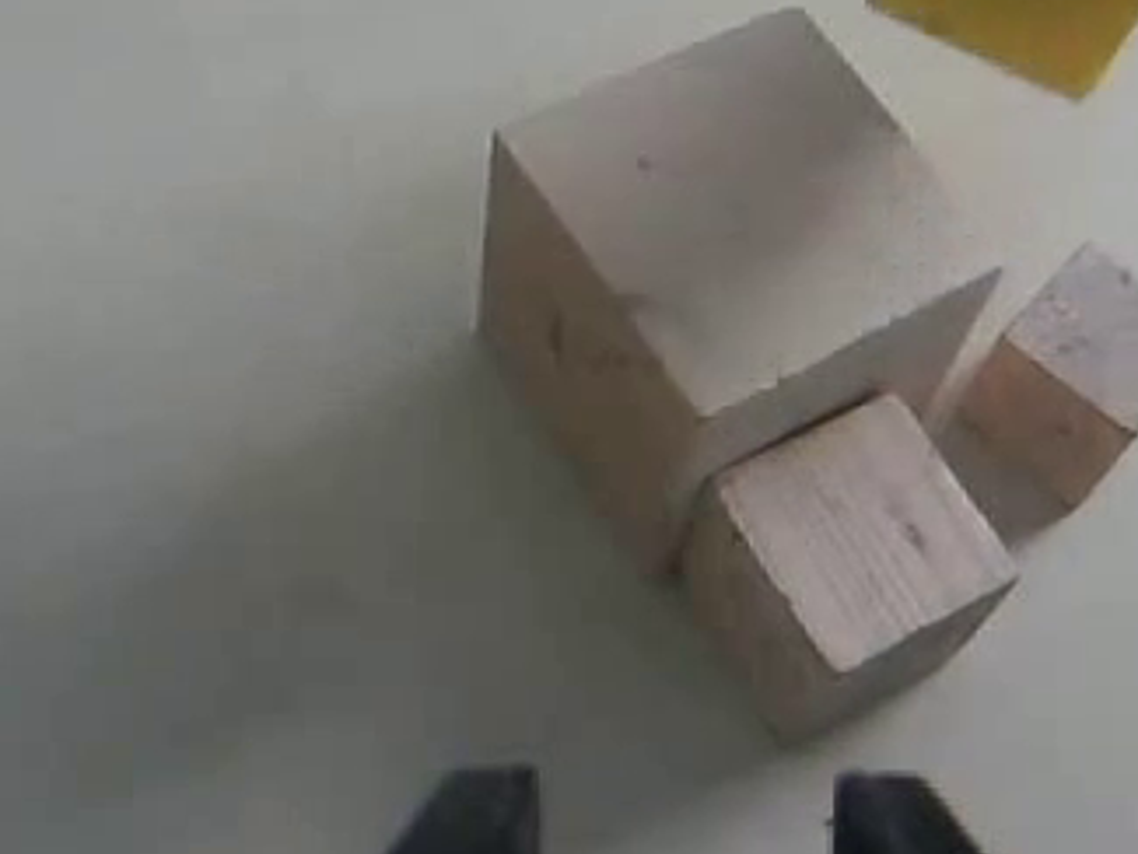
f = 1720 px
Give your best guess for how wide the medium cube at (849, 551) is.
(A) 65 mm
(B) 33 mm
A
